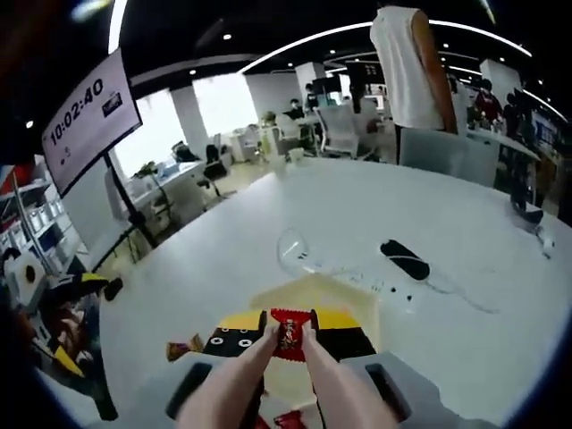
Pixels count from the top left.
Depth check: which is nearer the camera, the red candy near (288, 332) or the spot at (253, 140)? red candy near (288, 332)
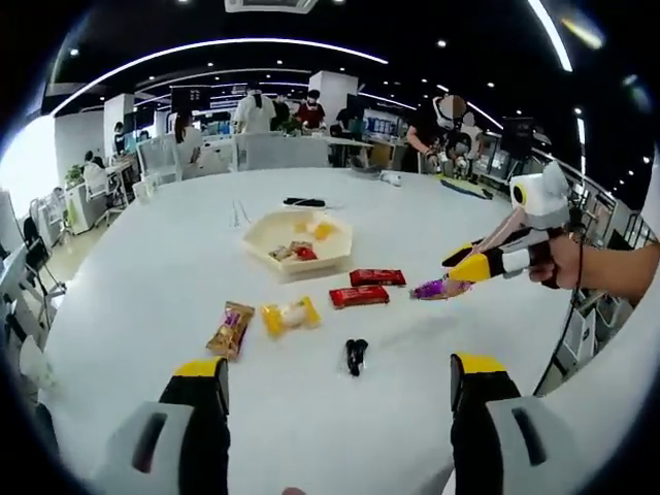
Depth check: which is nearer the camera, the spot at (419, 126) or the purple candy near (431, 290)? purple candy near (431, 290)
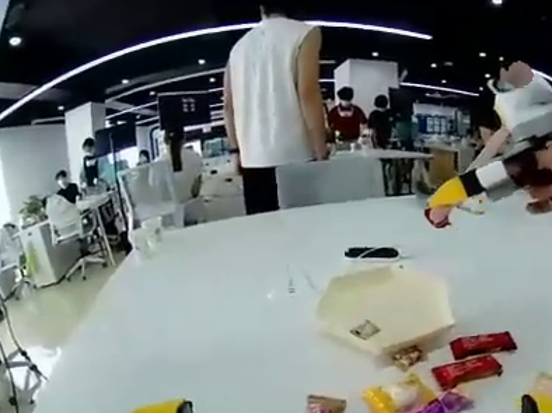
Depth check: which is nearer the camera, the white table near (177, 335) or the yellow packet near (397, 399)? yellow packet
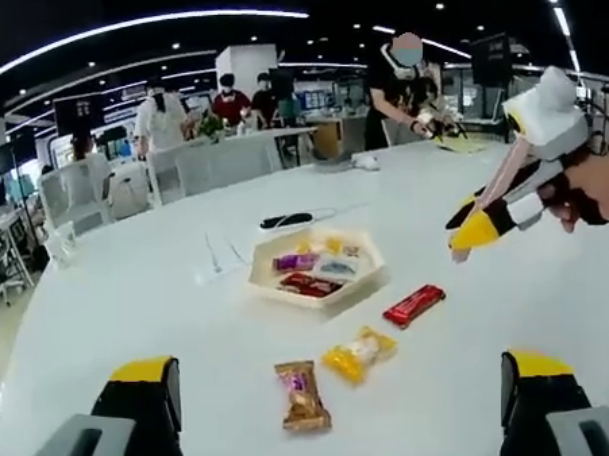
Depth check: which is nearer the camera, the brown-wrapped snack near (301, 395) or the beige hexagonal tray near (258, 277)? brown-wrapped snack
